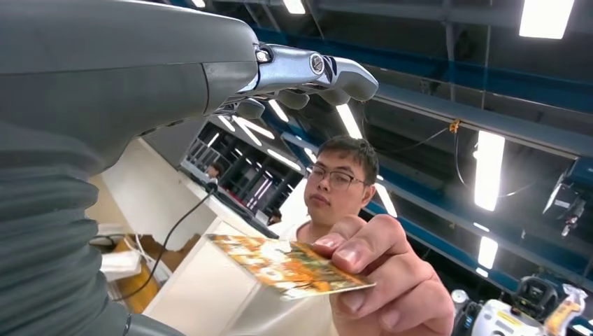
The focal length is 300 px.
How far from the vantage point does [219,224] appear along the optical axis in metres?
0.481
